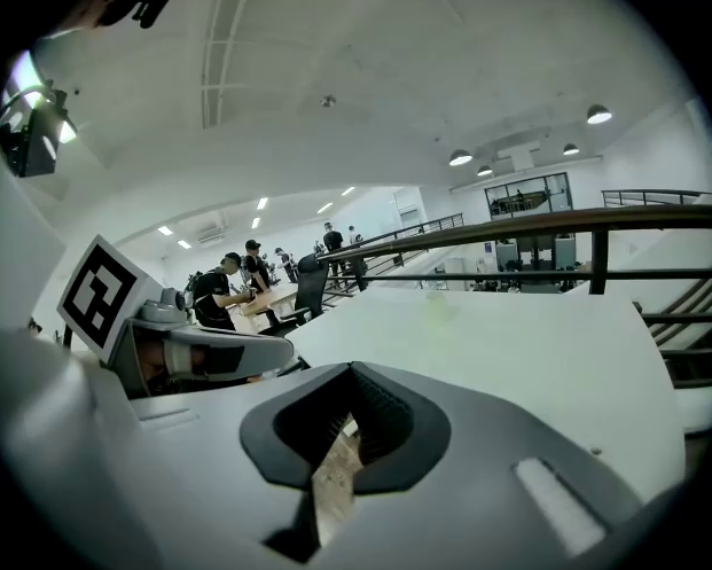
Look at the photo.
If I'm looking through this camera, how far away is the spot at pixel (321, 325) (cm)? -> ~79.2 centimetres
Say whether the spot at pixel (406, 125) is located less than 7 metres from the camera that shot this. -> Yes
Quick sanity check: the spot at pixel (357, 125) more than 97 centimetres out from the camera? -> Yes
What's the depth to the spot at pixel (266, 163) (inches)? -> ~79.0 inches
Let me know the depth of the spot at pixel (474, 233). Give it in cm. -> ~62.5 centimetres
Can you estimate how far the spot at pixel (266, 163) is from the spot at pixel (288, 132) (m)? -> ~0.594 metres
